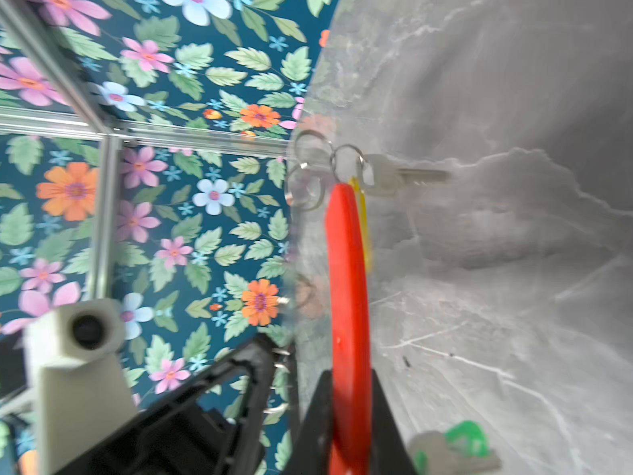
[INFO] dist the red sleeve at column 346, row 267 to point column 607, row 320: 102 mm
[INFO] point column 572, row 444 z distance from camera: 102 mm
[INFO] the red sleeve at column 346, row 267 depth: 72 mm
